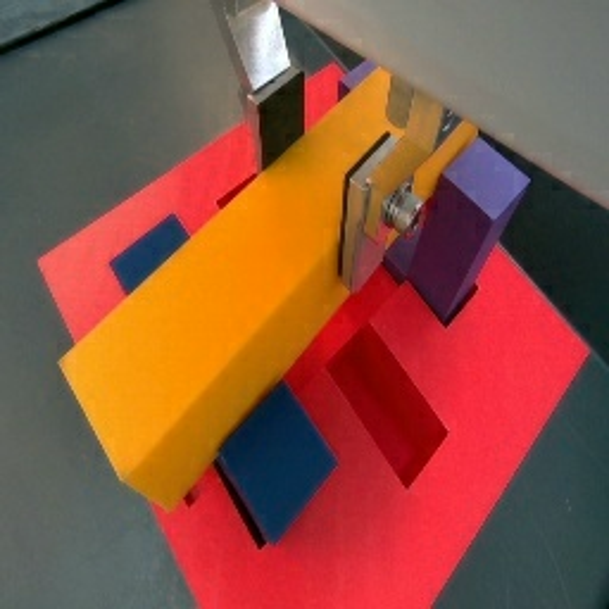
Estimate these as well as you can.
Q: the depth at point x=512, y=201?
(a) 4.6 centimetres (b) 2.4 centimetres (c) 8.9 centimetres (d) 17.0 centimetres
A: d
Q: Can you tell how far point x=488, y=472 is from the camera?
(a) 18.7 centimetres (b) 33.6 centimetres
A: a
Q: What's the camera depth reading for point x=457, y=500?
(a) 56.4 centimetres (b) 18.1 centimetres (c) 32.0 centimetres (d) 99.6 centimetres
A: b
Q: Please report the distance between the lens and point x=279, y=441.
(a) 13.1 centimetres (b) 6.5 centimetres
A: a
Q: depth from camera for point x=538, y=198
(a) 12.4 centimetres (b) 125.4 centimetres (c) 26.8 centimetres (d) 58.0 centimetres
A: c
Q: Tell me the distance from the camera to point x=60, y=153.
(a) 29.8 centimetres (b) 15.7 centimetres
A: a
Q: From the camera, how far is point x=322, y=141?
(a) 14.5 centimetres (b) 28.0 centimetres
A: a
